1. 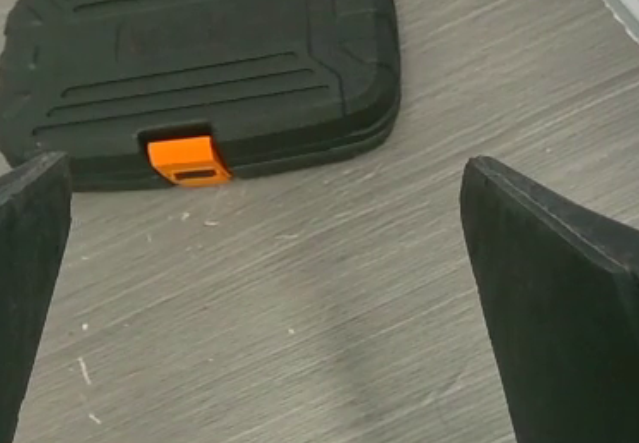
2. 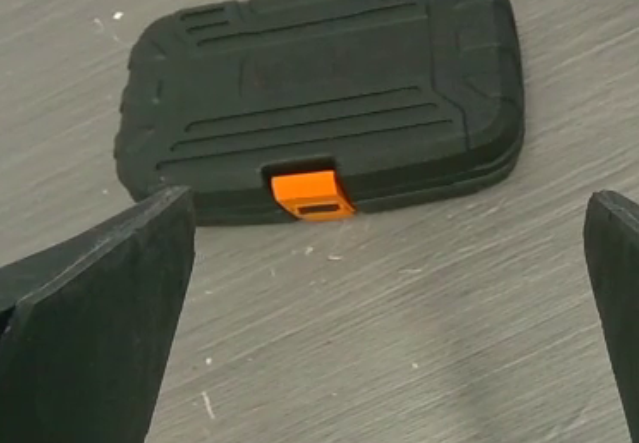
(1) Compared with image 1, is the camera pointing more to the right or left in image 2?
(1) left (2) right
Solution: (1)
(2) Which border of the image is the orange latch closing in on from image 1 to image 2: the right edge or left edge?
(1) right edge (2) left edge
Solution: (1)
